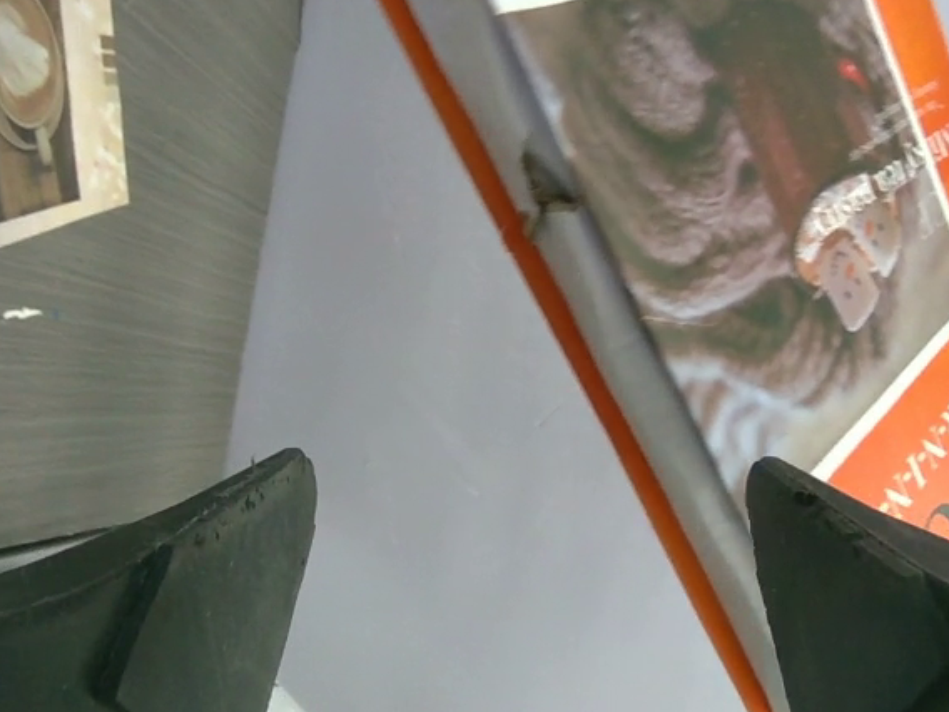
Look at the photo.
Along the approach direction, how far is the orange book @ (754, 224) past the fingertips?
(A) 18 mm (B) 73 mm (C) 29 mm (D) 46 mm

B

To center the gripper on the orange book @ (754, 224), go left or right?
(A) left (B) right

B

